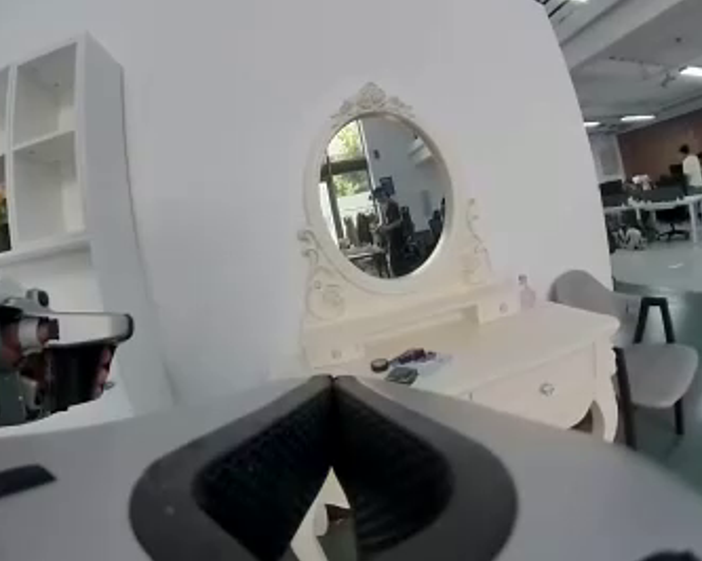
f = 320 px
Which of these two is further from the camera: pixel x=496, y=389, pixel x=471, y=317?
=> Pixel x=471, y=317.
From pixel x=466, y=245, how far is pixel x=523, y=79?
=> Approx. 30.9in.
From this vantage point, how far off is pixel x=547, y=1?
=> Approx. 102.0in.
